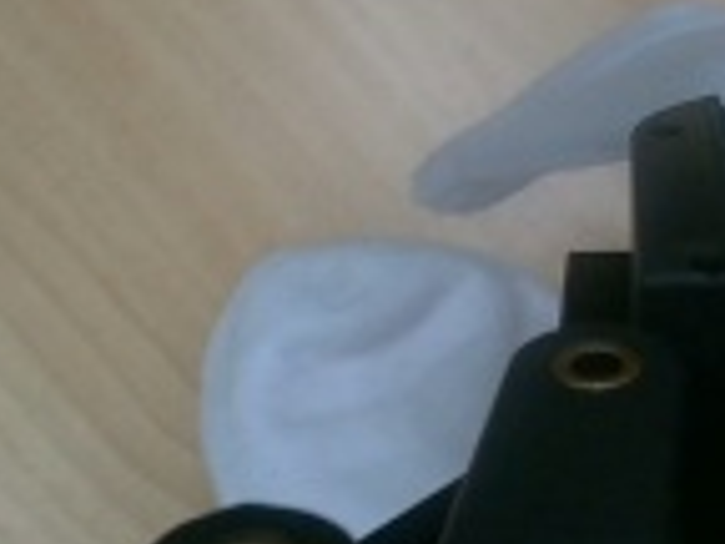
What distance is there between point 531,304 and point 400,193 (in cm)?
4.1

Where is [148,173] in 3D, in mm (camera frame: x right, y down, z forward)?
(-46, -23, 265)

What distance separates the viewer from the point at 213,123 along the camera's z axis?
269 millimetres

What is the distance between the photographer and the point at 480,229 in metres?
0.254

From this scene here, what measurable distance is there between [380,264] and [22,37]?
0.342ft

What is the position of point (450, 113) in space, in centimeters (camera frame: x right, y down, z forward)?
(2.2, -3.8, 26.6)

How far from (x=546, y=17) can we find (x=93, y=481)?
148 millimetres

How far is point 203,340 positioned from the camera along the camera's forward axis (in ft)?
0.823

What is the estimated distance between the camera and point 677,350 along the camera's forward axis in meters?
0.079

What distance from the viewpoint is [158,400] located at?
9.73 inches

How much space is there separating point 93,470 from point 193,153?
0.072m

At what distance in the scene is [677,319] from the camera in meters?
0.078

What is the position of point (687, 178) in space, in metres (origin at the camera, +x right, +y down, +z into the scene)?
(0.028, -0.008, 0.090)

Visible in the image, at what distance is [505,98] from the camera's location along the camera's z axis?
26.7 cm

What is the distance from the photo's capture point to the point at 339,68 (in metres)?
0.272

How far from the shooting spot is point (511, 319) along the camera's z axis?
24.0cm
